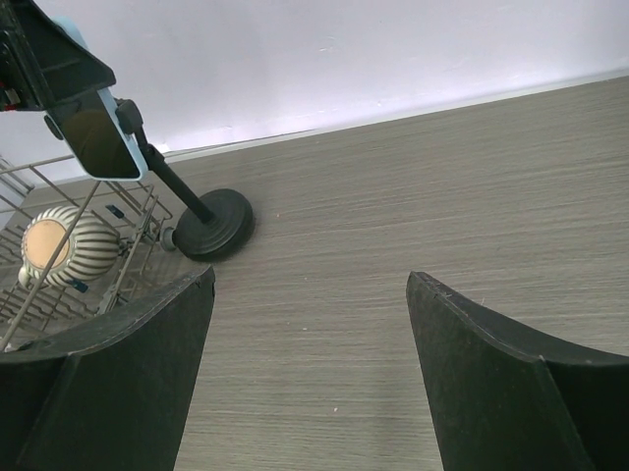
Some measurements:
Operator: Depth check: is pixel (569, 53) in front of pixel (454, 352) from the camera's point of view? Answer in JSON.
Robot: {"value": false}
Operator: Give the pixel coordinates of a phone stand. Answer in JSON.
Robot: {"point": [214, 224]}
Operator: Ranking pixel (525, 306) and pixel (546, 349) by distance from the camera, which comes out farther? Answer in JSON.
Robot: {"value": "pixel (525, 306)"}
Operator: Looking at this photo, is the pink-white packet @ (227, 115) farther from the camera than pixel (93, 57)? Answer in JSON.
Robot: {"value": null}
